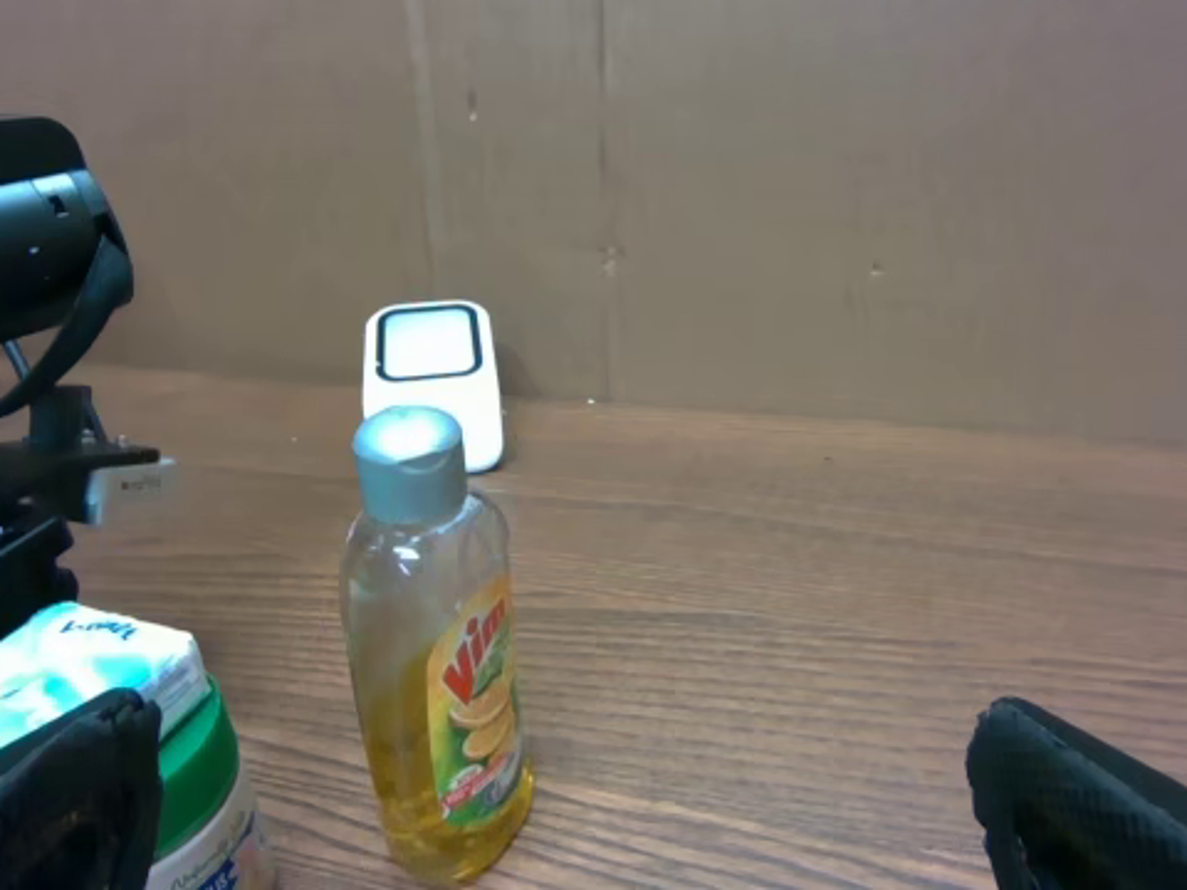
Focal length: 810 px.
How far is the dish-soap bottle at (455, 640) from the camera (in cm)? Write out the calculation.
True size ≈ 5.1 cm
Edge pixels: (348, 652), (513, 635)
Apparent size = √((513 − 348)² + (652 − 635)²) = 166 px
Depth = focal length × true size ÷ apparent size = 810 × 5.1 ÷ 166 = 24.9 cm
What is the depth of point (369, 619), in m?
0.24
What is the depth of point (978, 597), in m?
0.41
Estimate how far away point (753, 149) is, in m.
0.55
